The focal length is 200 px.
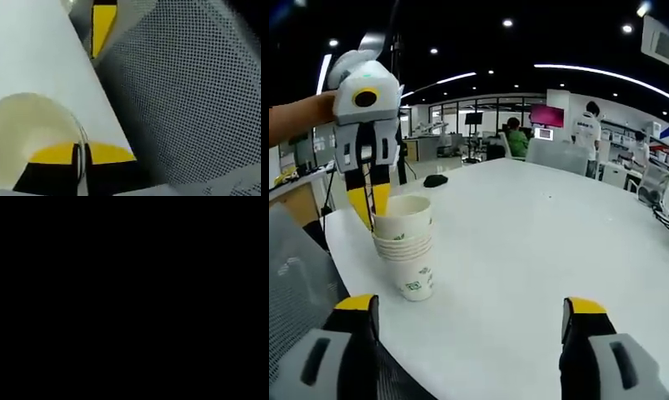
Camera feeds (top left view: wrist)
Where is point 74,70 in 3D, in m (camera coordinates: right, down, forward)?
(-0.080, -0.039, 0.269)

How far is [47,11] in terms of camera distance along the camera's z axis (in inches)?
11.43

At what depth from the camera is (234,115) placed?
20.7 centimetres

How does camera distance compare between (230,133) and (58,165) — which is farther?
(230,133)

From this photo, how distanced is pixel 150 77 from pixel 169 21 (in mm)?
82

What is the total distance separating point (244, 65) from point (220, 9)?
0.07m

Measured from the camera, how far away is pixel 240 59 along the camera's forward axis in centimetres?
18.8

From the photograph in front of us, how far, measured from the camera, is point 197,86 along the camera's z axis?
233 mm

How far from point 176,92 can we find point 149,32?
0.291 ft

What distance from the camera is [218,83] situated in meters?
0.21

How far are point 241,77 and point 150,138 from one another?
0.520 feet

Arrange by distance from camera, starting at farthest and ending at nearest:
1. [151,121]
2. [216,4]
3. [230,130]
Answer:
[151,121], [230,130], [216,4]

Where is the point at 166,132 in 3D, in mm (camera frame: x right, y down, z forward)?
(53, 50, 275)

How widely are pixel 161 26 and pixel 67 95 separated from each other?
156 mm

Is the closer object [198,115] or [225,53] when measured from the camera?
[225,53]

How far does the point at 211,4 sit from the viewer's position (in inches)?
7.39

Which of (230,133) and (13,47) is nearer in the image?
(230,133)

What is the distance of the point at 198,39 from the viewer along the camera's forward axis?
8.53 inches

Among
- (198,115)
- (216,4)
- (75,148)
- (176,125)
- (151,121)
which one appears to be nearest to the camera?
(75,148)

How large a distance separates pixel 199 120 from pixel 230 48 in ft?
0.31

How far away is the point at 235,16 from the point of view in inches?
6.93

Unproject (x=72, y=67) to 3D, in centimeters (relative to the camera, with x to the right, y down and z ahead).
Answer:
(-8.4, -4.3, 27.0)

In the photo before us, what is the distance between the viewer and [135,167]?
8.7 centimetres
